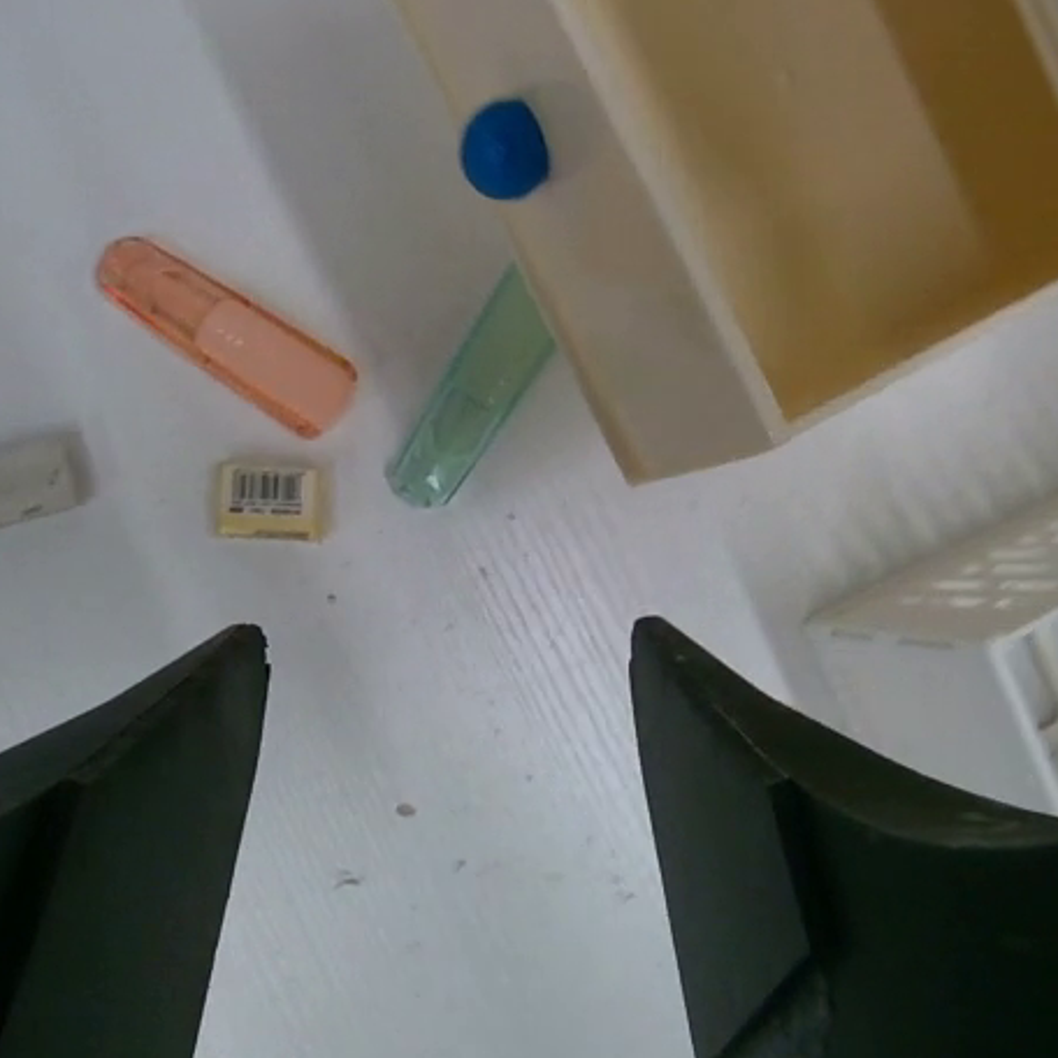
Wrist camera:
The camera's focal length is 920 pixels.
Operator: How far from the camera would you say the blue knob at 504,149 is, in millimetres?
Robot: Around 174 millimetres.
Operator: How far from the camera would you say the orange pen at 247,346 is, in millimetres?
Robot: Around 275 millimetres.
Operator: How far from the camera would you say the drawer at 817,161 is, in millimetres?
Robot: Around 225 millimetres.
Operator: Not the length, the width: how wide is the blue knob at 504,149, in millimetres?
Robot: Around 16 millimetres.
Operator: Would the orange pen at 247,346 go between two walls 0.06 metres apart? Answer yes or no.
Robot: Yes.
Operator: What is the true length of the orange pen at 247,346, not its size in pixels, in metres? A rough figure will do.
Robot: Around 0.09 metres.
